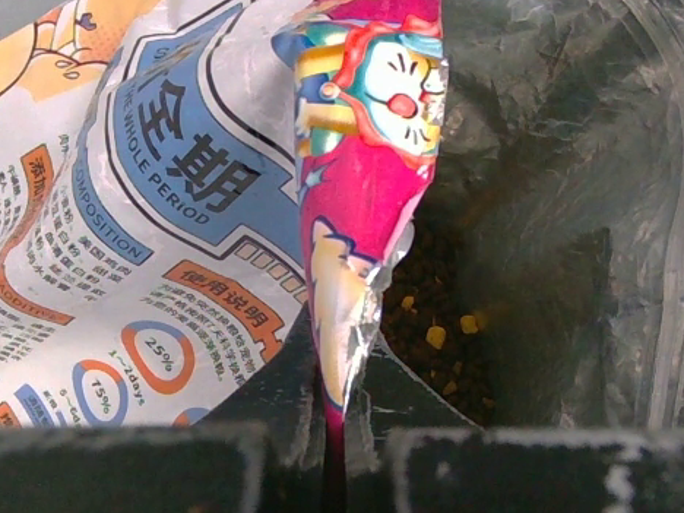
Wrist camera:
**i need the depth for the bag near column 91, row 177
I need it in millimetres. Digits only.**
149

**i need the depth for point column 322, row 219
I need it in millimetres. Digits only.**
91

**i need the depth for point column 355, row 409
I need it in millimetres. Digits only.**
83

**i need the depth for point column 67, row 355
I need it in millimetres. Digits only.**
184

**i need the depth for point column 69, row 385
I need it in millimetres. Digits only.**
188

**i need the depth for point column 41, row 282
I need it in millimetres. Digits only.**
169

